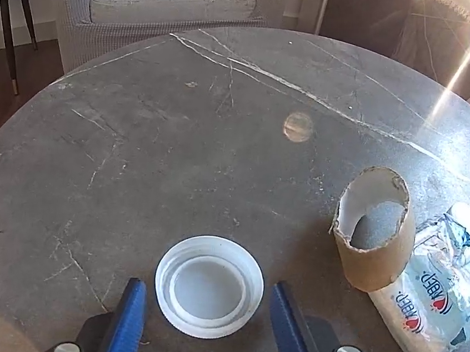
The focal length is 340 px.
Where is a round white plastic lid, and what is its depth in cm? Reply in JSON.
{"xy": [208, 280], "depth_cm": 12.8}
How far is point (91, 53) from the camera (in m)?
0.878
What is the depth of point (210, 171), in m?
0.174
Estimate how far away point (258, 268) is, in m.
0.129
